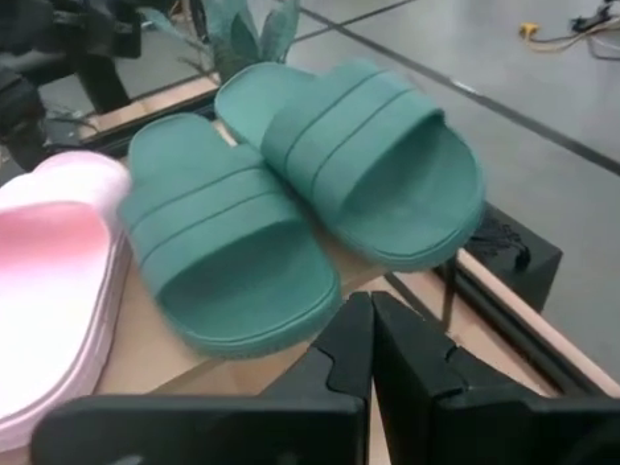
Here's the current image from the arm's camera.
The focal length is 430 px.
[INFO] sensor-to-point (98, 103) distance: 103.6 cm
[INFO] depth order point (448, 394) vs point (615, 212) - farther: point (615, 212)
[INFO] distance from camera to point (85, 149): 71.4 cm
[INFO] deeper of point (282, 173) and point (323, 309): point (282, 173)
